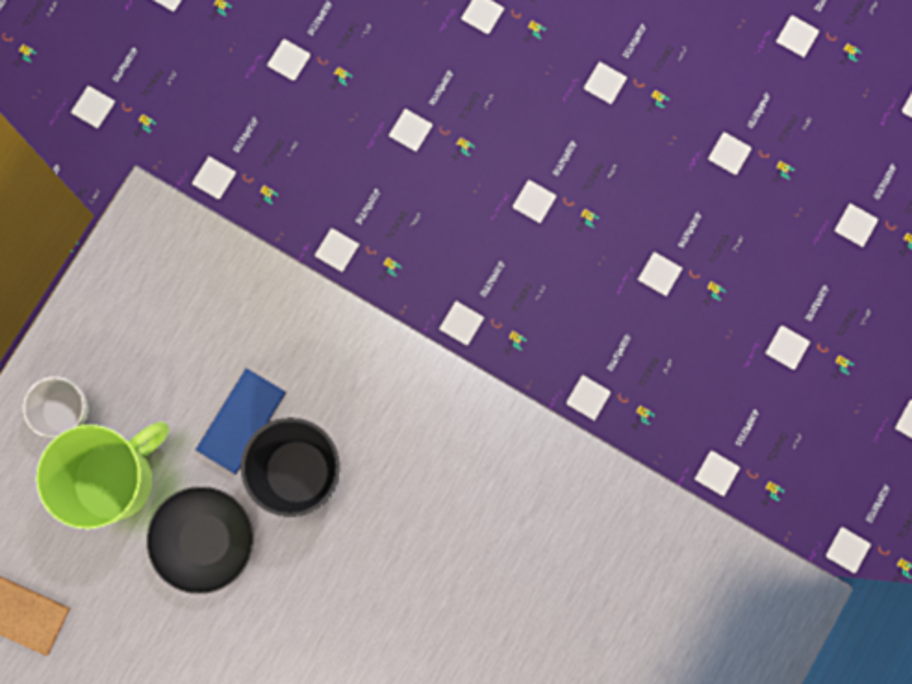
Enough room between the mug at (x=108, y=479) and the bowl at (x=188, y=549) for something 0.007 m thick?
yes

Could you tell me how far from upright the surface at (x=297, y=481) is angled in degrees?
90 degrees

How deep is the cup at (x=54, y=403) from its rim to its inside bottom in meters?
0.039 m

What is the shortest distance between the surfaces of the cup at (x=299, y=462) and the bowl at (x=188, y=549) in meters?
0.019 m

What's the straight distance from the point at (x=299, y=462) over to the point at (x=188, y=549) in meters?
0.132 m

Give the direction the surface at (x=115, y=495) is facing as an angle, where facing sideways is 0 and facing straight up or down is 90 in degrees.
90 degrees

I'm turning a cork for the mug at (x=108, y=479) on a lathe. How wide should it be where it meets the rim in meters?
0.087 m

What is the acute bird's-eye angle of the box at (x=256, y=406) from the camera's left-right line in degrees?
60 degrees

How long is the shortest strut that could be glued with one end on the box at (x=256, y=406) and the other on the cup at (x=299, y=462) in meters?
0.012 m

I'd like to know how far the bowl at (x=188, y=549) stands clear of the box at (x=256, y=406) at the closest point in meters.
0.020 m

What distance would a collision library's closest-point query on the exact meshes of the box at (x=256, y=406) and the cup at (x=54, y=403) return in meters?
0.106 m

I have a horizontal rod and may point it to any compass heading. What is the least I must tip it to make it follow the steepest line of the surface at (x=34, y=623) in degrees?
0 degrees

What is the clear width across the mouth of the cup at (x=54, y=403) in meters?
0.053 m

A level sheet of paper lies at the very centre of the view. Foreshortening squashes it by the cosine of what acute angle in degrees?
10 degrees

